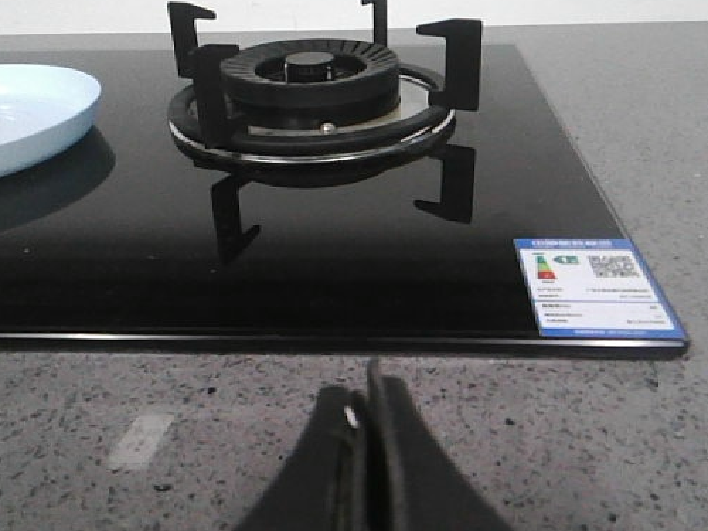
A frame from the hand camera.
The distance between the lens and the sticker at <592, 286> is 10 inches.
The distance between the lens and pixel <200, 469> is 8 inches.
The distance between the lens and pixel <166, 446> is 8 inches.
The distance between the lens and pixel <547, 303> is 10 inches.
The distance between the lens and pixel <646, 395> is 9 inches.
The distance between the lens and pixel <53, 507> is 7 inches.
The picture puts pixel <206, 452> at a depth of 8 inches.
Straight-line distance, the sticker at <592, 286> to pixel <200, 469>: 6 inches.
